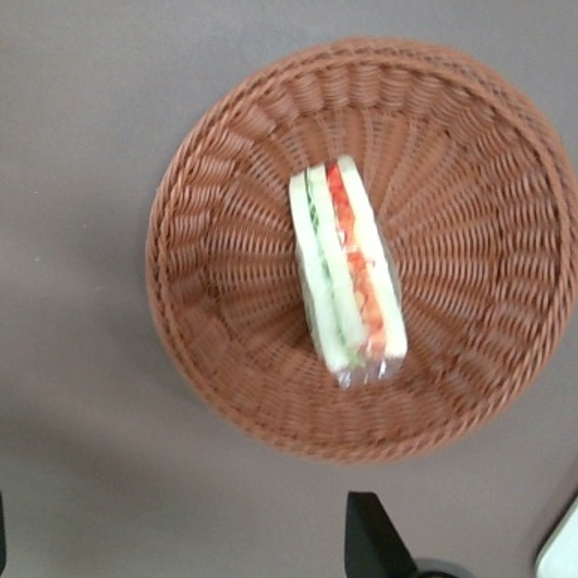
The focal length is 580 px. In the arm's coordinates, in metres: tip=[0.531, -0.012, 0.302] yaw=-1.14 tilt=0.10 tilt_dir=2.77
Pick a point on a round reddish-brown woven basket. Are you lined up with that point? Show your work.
Round reddish-brown woven basket: pixel (463, 163)
Where the gripper would land: (231, 292)
Error right in the picture ≈ 0.167 m
Error up in the picture ≈ 0.095 m
Picture right, in the arm's axes = (cos(yaw), sin(yaw)) = (cos(-1.14), sin(-1.14)) = (0.418, -0.909)
Picture up, in the arm's axes = (-sin(yaw), cos(yaw)) = (0.909, 0.418)
Move = error right × picture right + error up × picture up = 0.167 × (0.418, -0.909) + 0.095 × (0.909, 0.418) = (0.156, -0.112) m
Goal = tip + move = (0.531, -0.012) + (0.156, -0.112) = (0.687, -0.124) m
Distance to move = √(0.156² + (-0.112)²) = 0.192 m
Lined up (within 0.02 m)? 0.192 ≥ 0.02, so no
